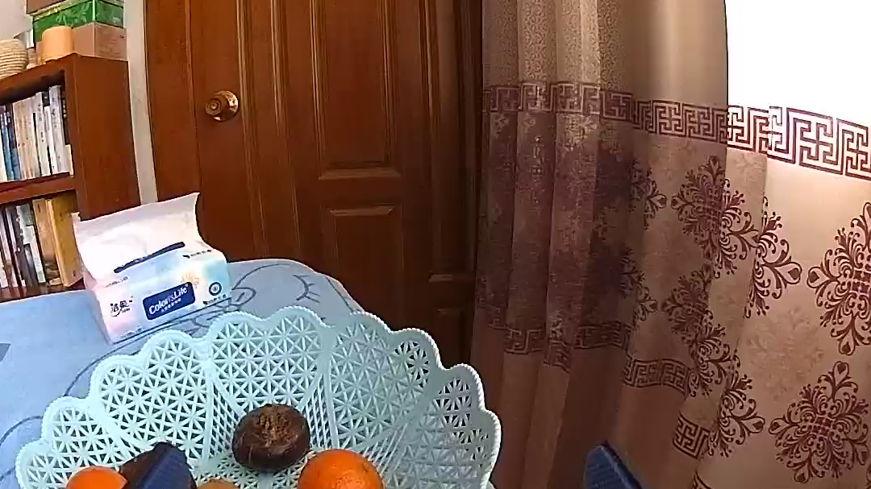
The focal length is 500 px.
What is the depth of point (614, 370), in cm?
79.3
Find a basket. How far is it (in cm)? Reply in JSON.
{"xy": [372, 390], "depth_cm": 27.0}
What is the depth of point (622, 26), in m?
0.590
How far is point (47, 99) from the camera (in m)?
0.871
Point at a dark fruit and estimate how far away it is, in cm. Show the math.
Pixel: (273, 437)
Opposite edges: (233, 437), (310, 437)
Apparent size = 310 − 233 = 77 px
True size ≈ 4.0 cm
Depth = focal length × true size / apparent size = 500 × 4.0 / 77 = 26.0 cm
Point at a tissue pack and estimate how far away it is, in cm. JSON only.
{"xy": [147, 263], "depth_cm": 40.8}
